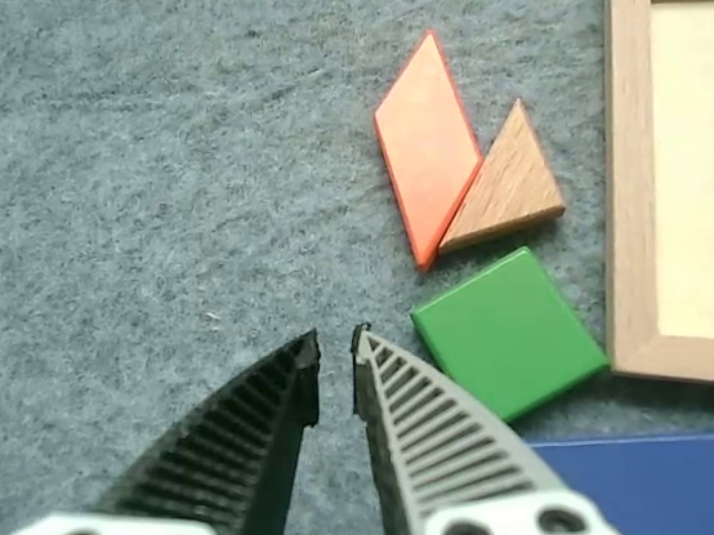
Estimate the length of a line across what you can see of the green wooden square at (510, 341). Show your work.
Actual size ≈ 3.4 cm
Opposite edges: (473, 277), (545, 400)
Apparent size = √((545 − 473)² + (400 − 277)²) = 143 px
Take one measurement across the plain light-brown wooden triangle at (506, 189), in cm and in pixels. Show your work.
Actual size ≈ 2.3 cm
Opposite edges: (477, 174), (556, 216)
Apparent size = √((556 − 477)² + (216 − 174)²) = 89 px
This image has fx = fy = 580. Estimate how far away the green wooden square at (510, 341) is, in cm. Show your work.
Distance = focal length × actual size / apparent size = 580 × 3.4 / 143 = 13.8 cm
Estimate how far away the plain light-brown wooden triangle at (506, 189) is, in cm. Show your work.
Distance = focal length × actual size / apparent size = 580 × 2.3 / 89 = 15.0 cm
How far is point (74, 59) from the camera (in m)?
0.21
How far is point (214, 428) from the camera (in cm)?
9.5
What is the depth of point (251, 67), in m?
0.20
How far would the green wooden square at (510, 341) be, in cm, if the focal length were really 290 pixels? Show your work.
Distance = focal length × actual size / apparent size = 290 × 3.4 / 143 = 6.9 cm
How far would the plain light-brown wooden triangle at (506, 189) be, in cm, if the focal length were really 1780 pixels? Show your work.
Distance = focal length × actual size / apparent size = 1780 × 2.3 / 89 = 46.0 cm
